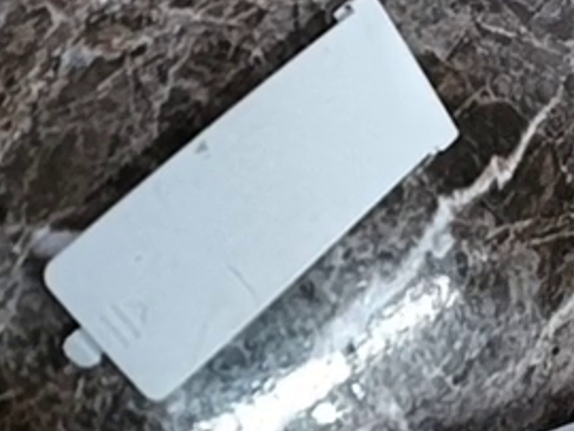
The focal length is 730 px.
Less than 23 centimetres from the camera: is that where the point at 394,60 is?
yes
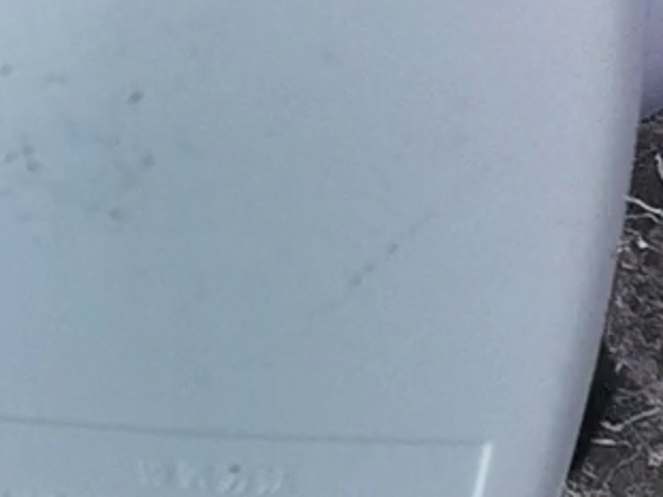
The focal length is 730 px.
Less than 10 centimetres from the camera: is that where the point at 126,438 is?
yes
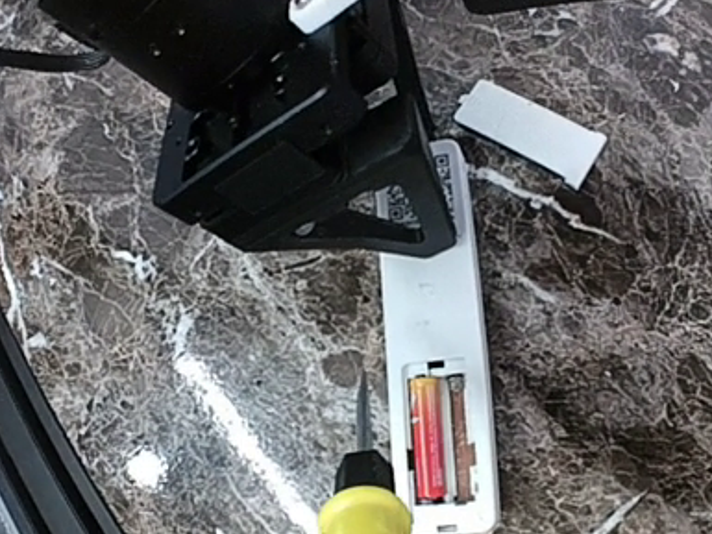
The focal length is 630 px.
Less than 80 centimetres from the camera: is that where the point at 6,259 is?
yes
